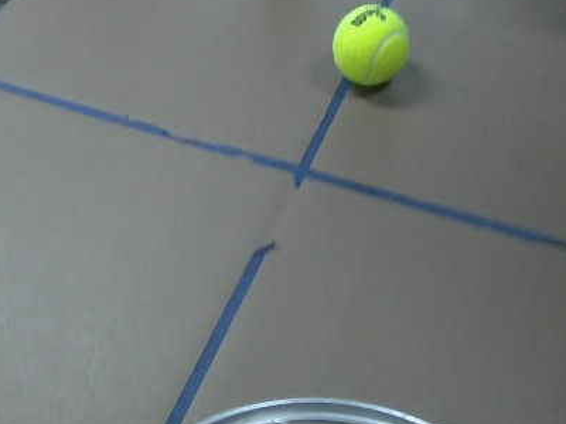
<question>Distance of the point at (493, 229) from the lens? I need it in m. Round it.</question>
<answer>Depth: 0.52 meters.</answer>
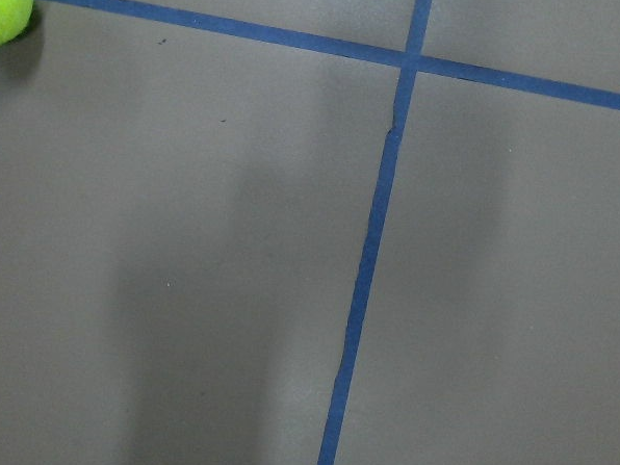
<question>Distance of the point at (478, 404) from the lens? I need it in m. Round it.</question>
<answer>Depth: 0.31 meters.</answer>
